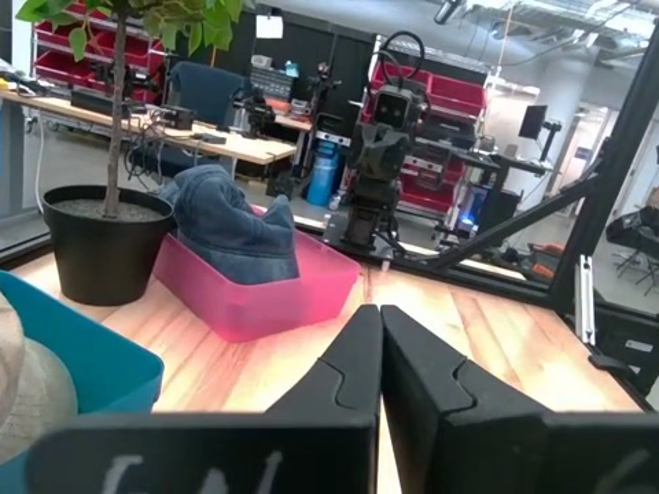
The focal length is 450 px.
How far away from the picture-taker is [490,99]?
4436 mm

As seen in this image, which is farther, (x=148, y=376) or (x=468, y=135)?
(x=468, y=135)

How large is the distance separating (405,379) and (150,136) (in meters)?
2.190

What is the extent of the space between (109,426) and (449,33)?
17.388 ft

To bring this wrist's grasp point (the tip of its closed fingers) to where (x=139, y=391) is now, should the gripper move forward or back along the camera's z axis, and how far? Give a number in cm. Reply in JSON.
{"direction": "forward", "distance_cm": 15.3}

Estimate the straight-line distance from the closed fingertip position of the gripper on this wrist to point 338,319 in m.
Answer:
0.445

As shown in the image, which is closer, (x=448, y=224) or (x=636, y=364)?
(x=636, y=364)

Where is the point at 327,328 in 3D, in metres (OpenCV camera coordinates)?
(-0.002, 0.096, 0.520)

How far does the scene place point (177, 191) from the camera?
513 millimetres

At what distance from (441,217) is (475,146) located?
31.07 inches

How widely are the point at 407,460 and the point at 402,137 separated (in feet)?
1.712

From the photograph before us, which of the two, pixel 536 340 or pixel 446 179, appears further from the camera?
pixel 446 179

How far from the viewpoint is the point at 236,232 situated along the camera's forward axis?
495mm

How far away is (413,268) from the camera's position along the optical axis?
2.525 feet

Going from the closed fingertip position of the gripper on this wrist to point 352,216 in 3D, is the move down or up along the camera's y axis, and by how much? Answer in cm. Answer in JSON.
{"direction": "up", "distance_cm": 7.3}

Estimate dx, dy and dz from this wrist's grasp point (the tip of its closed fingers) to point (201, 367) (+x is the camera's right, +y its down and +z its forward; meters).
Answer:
(-0.127, 0.088, 0.290)

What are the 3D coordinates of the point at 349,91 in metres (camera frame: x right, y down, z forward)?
(0.212, -1.636, 4.671)

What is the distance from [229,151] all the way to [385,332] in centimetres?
202.9

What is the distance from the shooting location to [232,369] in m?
0.405

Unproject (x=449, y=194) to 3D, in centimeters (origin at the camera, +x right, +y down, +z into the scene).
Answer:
(123.9, -54.4, 455.3)

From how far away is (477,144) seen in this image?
4.442m

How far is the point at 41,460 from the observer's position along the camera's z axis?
34mm

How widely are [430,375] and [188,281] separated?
0.440 metres

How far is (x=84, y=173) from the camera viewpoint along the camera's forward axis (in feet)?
10.709

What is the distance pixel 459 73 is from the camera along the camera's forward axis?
4.524 meters

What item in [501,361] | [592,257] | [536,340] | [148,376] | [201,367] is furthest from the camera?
[592,257]

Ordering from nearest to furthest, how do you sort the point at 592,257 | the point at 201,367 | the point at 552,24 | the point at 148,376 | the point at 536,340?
the point at 148,376 < the point at 201,367 < the point at 536,340 < the point at 592,257 < the point at 552,24
